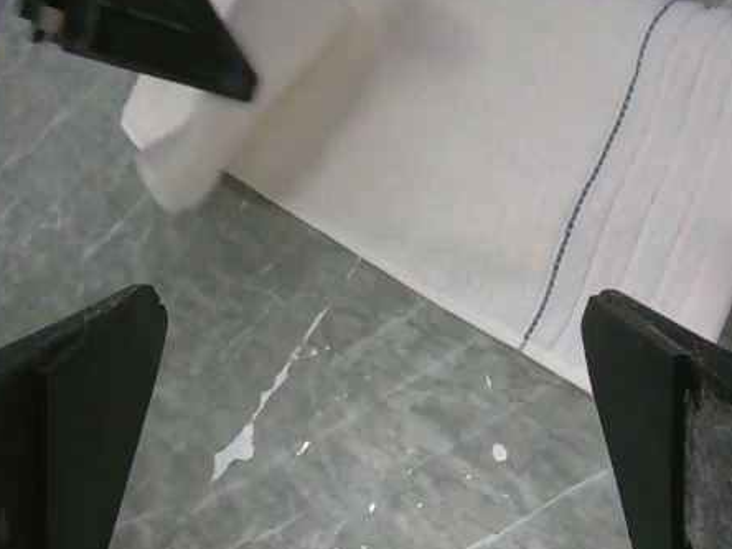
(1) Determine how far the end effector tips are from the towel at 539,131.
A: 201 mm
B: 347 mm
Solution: A
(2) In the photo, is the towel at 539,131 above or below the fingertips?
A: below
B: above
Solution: B
